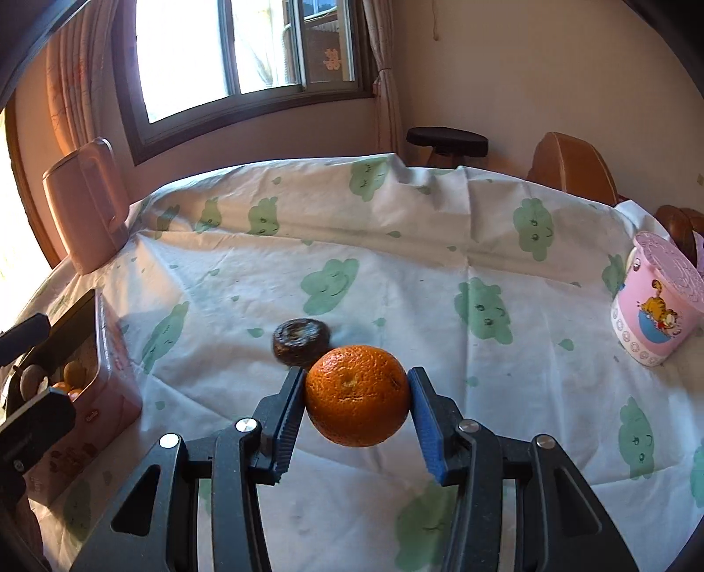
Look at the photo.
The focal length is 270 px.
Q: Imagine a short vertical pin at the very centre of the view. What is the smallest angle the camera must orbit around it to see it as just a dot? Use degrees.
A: 48
